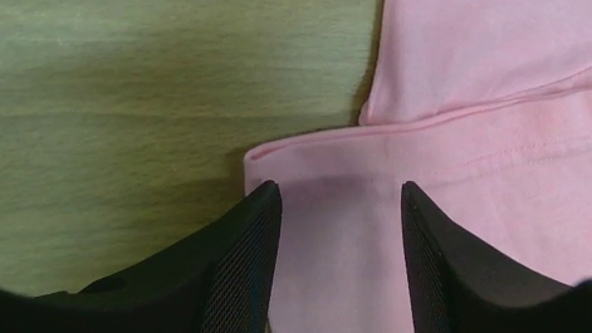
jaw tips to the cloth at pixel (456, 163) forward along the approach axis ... 0.024m
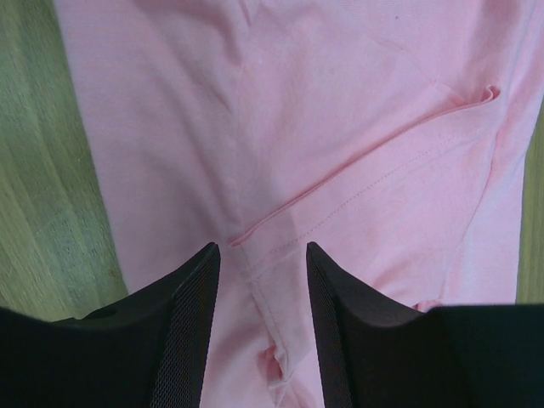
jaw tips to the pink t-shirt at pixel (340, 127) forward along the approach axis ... 0.057m
